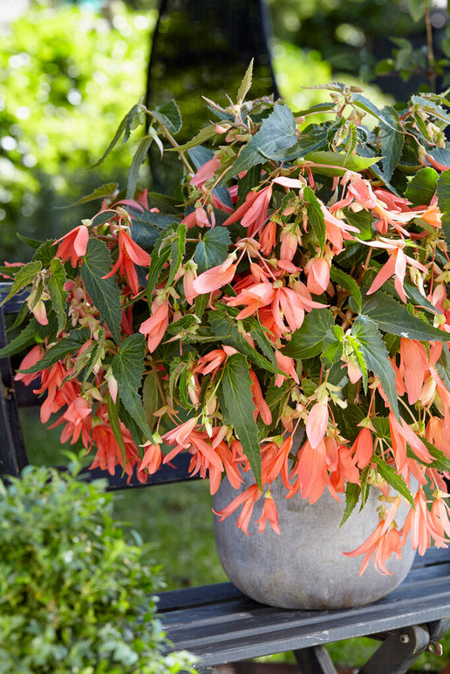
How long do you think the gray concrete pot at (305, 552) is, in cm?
24.0 centimetres
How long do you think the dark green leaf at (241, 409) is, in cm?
13.8 centimetres
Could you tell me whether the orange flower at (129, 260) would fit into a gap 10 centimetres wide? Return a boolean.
True
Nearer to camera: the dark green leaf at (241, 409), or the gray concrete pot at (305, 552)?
The dark green leaf
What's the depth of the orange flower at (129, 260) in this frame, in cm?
118.5 centimetres
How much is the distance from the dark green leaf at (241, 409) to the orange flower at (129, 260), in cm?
21.6 centimetres
